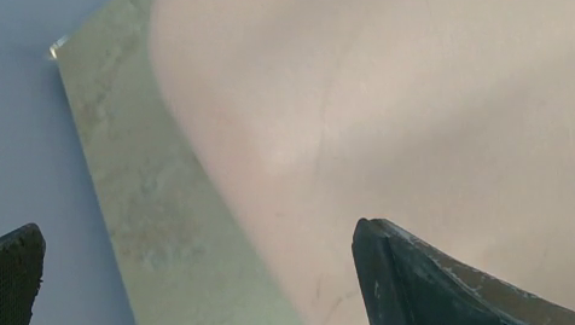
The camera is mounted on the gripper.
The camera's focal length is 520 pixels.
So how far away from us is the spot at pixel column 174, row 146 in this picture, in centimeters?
55.3

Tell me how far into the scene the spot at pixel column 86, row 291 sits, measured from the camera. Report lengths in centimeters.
55.9

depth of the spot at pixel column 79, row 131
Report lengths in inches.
24.6

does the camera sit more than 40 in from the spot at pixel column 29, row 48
No.

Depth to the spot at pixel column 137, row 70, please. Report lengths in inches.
23.0

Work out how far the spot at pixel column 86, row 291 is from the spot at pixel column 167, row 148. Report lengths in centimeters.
18.2

